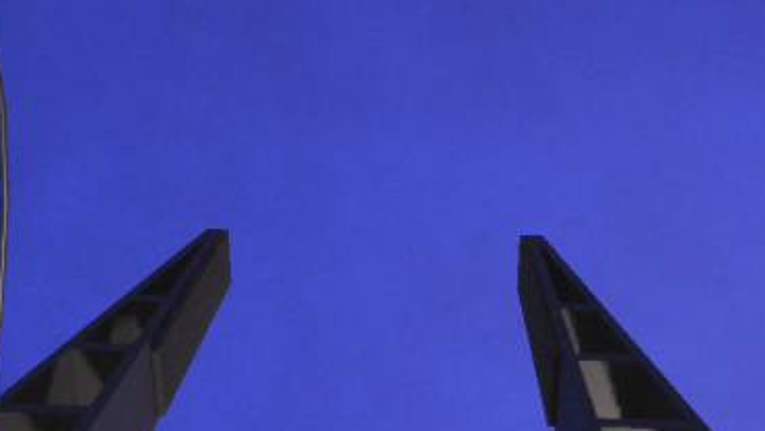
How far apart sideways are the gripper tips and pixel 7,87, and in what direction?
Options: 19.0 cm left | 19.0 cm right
19.0 cm left
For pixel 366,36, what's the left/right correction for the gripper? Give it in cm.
1.7 cm left.
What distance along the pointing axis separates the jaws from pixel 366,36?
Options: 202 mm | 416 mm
202 mm
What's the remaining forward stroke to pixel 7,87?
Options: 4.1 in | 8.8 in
8.8 in
